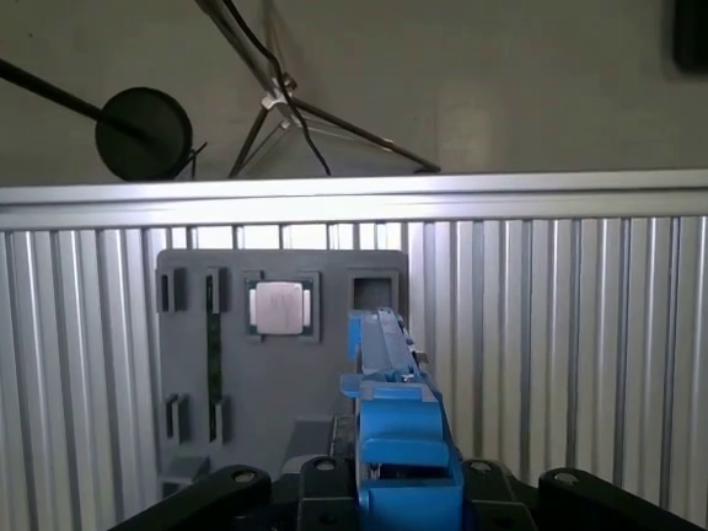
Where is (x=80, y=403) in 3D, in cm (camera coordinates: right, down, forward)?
(-23.4, 11.8, 40.6)

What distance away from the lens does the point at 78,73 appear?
1.18m

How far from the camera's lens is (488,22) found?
1.19 m

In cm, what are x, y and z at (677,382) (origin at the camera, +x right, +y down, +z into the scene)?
(27.2, 9.9, 40.7)

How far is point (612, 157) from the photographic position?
3.932 ft

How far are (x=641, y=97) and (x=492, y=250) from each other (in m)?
1.06

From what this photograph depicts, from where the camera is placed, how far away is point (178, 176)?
46.24 inches

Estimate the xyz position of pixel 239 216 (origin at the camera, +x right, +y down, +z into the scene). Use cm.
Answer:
(-9.5, -4.0, 40.2)

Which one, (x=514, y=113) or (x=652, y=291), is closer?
(x=652, y=291)

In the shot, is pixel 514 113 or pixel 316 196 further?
pixel 514 113

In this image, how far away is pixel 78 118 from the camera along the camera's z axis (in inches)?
46.43

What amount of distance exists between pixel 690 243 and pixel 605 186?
3.36 inches

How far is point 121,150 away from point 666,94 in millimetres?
1313

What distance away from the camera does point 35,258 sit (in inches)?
15.88

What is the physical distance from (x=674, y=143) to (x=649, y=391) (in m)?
1.03

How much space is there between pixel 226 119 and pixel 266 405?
36.99 inches

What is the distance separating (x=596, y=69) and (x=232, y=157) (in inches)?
35.63

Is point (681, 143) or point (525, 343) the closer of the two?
point (525, 343)

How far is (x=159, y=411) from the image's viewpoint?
1.258 feet

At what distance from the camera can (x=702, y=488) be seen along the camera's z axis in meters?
0.41

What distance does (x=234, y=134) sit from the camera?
1.18 m
